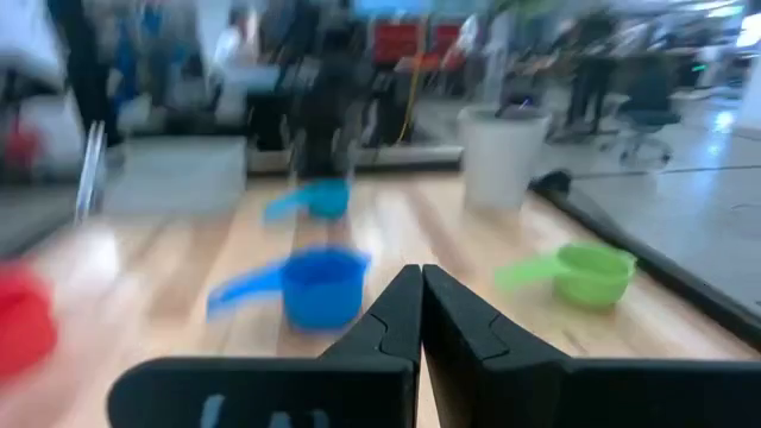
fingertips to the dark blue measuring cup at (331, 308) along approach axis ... 188 mm
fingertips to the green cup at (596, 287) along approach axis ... 219 mm
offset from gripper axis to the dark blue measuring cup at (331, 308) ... Left 59 mm / down 135 mm
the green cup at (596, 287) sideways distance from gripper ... Right 187 mm
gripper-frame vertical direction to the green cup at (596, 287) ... Down
